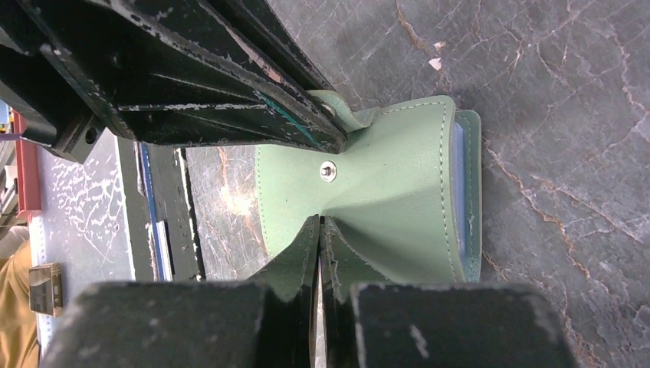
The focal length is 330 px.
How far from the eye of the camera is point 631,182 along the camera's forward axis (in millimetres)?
105

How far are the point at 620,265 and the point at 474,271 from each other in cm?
4.4

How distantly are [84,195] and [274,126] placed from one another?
1.377 ft

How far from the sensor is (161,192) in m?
0.299

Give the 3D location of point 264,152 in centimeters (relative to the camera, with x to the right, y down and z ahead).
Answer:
(-2.9, -1.6, 16.2)

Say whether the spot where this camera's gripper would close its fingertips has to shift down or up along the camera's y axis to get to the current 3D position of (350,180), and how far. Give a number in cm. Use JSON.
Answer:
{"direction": "up", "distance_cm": 1.9}

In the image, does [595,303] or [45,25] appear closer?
[45,25]

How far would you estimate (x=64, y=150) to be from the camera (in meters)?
0.109

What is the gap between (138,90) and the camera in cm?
10.9

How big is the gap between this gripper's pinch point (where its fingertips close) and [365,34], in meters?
0.097

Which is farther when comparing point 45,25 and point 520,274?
point 520,274

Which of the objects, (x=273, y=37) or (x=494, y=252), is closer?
(x=273, y=37)

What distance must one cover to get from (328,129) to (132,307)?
0.326 feet

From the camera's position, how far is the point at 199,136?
12.9 cm

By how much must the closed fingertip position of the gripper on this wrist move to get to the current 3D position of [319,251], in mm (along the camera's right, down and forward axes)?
(0, 4, -44)

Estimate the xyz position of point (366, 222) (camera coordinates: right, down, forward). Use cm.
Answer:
(1.7, 1.5, 13.3)

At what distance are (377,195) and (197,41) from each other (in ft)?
0.264

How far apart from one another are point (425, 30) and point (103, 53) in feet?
0.406

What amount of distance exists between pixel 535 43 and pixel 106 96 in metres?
0.148

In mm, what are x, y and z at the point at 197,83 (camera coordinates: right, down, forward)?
(-42, -34, 110)

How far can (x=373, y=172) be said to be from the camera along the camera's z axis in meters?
0.130

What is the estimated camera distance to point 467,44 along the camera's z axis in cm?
13.5

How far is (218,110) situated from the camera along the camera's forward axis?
0.123 m

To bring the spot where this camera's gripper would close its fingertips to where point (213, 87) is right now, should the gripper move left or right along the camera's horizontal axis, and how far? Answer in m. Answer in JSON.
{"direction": "left", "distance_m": 0.035}

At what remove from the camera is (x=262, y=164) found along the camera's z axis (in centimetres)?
16.3
